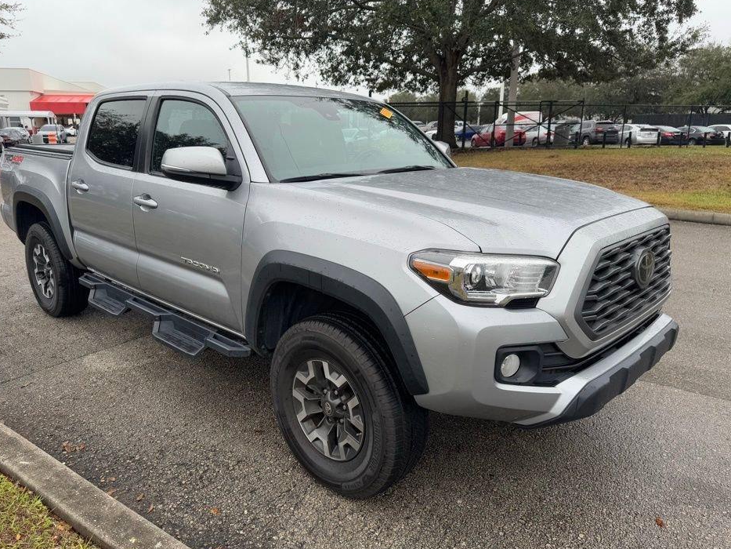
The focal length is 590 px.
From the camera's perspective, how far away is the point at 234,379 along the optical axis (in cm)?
402

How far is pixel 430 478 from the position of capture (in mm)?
2926

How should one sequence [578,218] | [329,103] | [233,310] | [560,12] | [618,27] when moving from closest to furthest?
[578,218] < [233,310] < [329,103] < [560,12] < [618,27]

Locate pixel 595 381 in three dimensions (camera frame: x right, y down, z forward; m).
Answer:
(0.92, 0.43, 2.39)

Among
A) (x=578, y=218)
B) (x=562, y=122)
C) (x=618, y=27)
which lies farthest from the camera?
(x=562, y=122)

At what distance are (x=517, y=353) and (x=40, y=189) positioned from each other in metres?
4.16

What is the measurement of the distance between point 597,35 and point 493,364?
1803 centimetres

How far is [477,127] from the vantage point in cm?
3006

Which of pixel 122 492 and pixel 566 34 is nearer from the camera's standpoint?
pixel 122 492

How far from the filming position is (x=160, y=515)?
264 cm

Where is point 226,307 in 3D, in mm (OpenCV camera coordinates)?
(-743, 174, 3162)

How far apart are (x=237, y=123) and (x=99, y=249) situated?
1.67m

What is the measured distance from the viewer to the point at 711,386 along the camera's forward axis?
3.80 metres

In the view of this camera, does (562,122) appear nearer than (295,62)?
No

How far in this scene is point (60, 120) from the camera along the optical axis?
65.2m

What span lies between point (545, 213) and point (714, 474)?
1588mm

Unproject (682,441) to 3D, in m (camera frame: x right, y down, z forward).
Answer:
(1.70, 0.89, 3.21)

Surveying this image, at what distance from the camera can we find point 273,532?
2547mm

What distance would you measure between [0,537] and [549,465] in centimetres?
251

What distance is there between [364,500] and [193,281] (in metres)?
1.53

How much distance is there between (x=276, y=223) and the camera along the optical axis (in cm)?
279

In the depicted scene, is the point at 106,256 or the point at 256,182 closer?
the point at 256,182

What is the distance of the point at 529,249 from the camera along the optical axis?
2.32m
